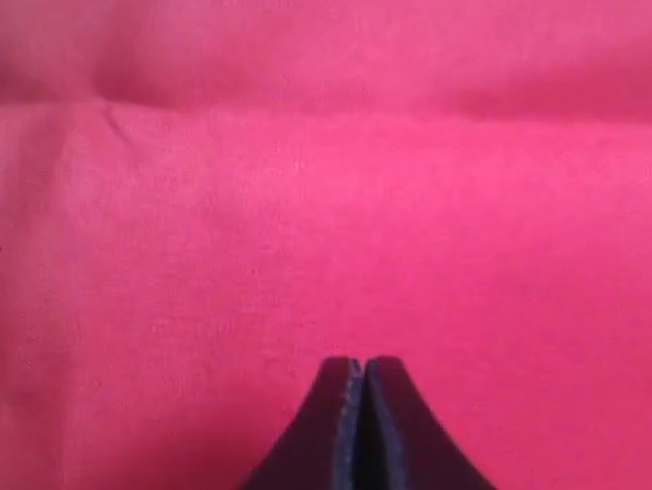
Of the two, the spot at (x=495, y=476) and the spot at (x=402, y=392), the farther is the spot at (x=495, y=476).
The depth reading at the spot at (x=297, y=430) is 4 inches.
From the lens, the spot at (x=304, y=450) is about 3 inches away.
